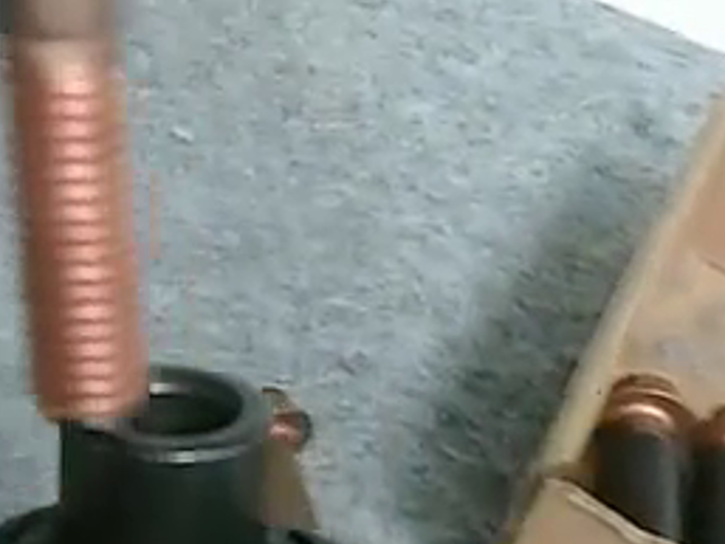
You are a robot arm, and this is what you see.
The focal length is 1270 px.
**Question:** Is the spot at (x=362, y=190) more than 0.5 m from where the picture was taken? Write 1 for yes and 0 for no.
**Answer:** 0

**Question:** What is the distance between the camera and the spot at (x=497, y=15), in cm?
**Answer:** Estimated at 45 cm.

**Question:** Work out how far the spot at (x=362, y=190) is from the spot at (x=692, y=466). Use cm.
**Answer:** About 12 cm apart.

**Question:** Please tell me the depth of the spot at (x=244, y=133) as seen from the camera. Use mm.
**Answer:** Somewhere near 352 mm.

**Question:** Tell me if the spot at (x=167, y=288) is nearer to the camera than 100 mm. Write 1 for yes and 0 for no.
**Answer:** 0

